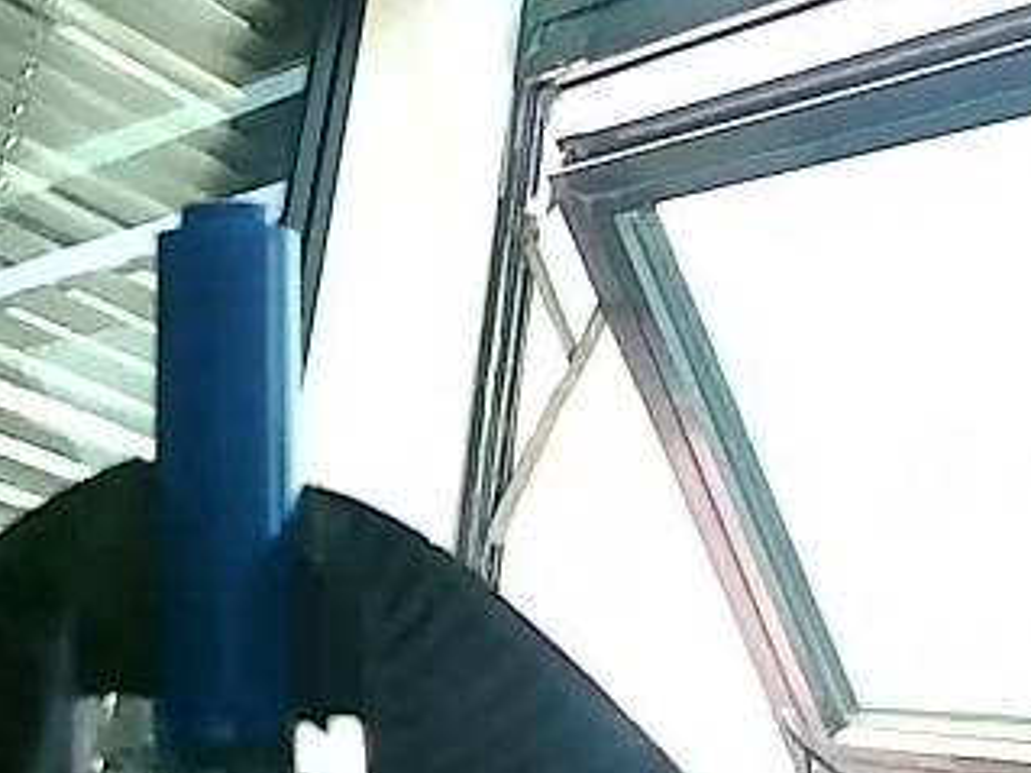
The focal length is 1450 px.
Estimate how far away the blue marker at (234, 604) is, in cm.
11.7
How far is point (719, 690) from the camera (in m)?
0.976
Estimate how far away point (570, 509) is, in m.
0.919
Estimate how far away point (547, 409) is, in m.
0.926
